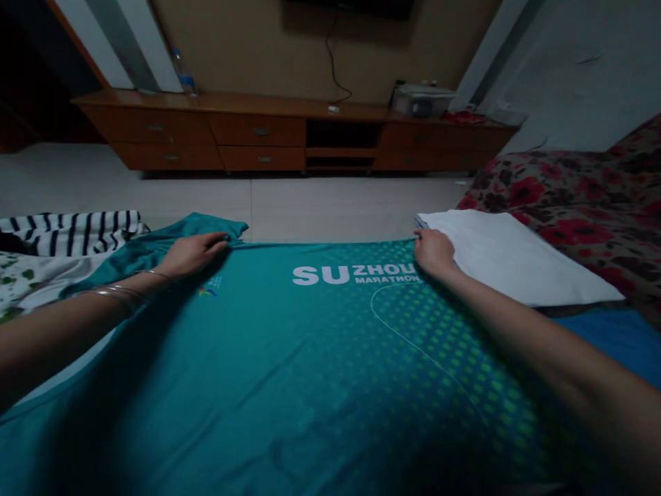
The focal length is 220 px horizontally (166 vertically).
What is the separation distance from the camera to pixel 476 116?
5.084 feet

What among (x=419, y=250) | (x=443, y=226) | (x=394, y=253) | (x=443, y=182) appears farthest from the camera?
(x=443, y=182)

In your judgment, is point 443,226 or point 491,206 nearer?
point 443,226

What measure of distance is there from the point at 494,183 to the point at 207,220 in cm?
103.7

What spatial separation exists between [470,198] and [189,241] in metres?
1.153

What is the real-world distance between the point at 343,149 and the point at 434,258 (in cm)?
136.7

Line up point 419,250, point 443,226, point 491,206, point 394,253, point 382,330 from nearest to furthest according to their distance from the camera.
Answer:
point 382,330
point 419,250
point 394,253
point 443,226
point 491,206

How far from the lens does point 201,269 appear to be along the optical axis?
35.5 cm

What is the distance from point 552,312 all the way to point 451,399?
0.711 metres

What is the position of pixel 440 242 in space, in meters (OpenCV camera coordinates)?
(0.200, -0.013, 0.384)

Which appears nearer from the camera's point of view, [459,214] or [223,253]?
[223,253]

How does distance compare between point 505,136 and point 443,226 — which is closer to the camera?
point 443,226

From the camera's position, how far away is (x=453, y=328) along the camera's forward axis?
0.335 meters

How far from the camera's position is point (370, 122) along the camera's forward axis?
134.8 cm

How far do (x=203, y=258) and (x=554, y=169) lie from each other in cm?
116.7

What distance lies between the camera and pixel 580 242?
63.6cm

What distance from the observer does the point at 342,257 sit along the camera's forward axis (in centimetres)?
44.0

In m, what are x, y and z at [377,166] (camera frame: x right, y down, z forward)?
(0.336, -0.766, 1.546)

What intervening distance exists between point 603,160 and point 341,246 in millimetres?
1227

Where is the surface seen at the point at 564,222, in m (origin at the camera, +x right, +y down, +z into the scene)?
(0.762, -0.111, 0.681)

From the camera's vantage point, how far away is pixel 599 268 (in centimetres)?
57.5

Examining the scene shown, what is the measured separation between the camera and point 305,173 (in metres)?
1.586

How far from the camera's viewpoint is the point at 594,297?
38.1 cm
